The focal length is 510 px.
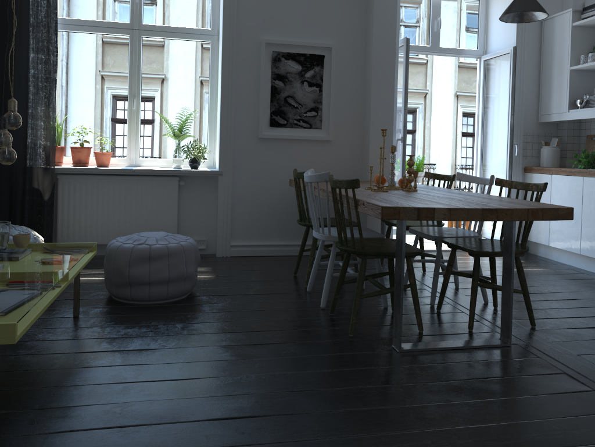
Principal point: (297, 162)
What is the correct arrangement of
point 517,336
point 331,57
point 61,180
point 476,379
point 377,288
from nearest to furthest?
point 476,379 < point 517,336 < point 377,288 < point 61,180 < point 331,57

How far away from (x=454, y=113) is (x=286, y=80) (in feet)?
34.0

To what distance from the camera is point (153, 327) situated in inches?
107

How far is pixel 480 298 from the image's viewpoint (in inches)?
136

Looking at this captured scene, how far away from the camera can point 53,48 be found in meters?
4.16

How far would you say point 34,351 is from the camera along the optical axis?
235 centimetres

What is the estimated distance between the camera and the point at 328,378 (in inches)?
85.4

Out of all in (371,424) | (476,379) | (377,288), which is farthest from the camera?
(377,288)

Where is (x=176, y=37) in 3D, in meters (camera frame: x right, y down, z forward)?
(-1.17, -1.20, 4.93)

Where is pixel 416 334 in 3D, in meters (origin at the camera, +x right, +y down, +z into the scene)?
(0.63, 0.92, 2.72)

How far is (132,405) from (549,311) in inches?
101

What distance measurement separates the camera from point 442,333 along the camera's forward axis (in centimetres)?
276

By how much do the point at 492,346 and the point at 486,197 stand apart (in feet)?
2.87

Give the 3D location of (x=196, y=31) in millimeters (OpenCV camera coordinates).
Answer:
(-979, -1273, 4970)

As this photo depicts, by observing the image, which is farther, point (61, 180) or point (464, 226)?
point (61, 180)

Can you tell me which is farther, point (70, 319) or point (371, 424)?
point (70, 319)

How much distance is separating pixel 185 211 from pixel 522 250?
2.88 meters

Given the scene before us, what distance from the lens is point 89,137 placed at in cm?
480

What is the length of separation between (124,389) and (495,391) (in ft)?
4.89

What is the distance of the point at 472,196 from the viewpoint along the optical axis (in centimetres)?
313

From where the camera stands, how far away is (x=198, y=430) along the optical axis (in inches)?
68.1

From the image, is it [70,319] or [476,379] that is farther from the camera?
[70,319]

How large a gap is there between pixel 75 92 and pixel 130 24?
820mm
